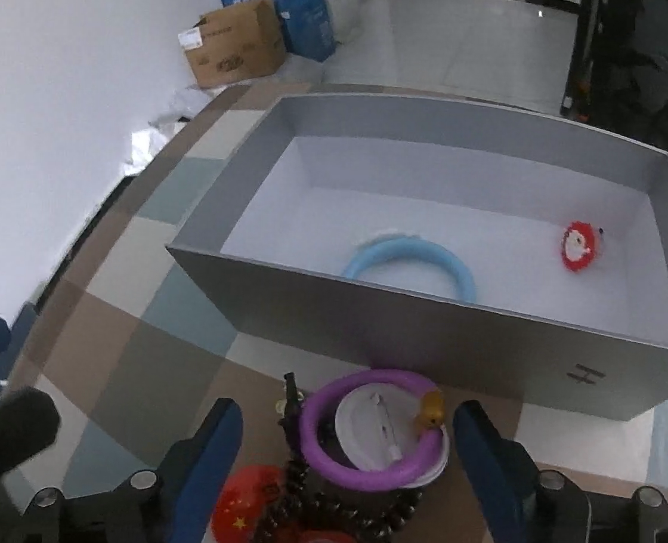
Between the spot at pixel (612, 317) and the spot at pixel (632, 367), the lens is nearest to the spot at pixel (632, 367).
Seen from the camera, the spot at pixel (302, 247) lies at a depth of 18.4 centimeters.
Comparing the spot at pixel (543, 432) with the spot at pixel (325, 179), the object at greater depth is the spot at pixel (325, 179).
